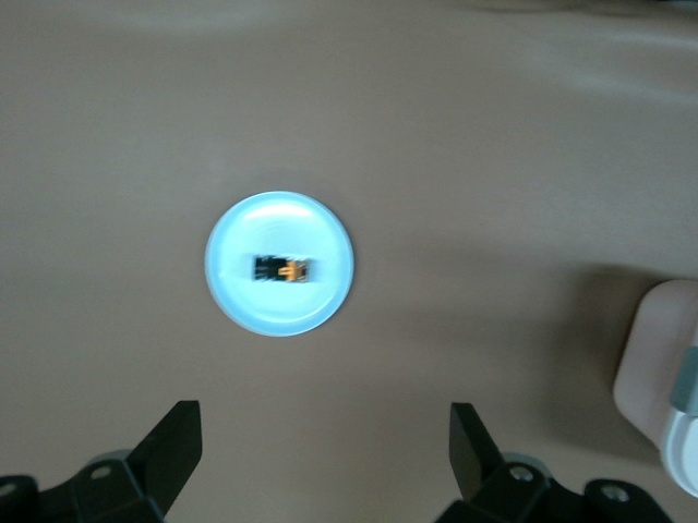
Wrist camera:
- the light blue plate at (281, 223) horizontal side vs hand: left
- gripper approach offset of the light blue plate: 38.8 cm
- gripper line to the light blue plate, vertical (wrist cam): 8.3 cm up
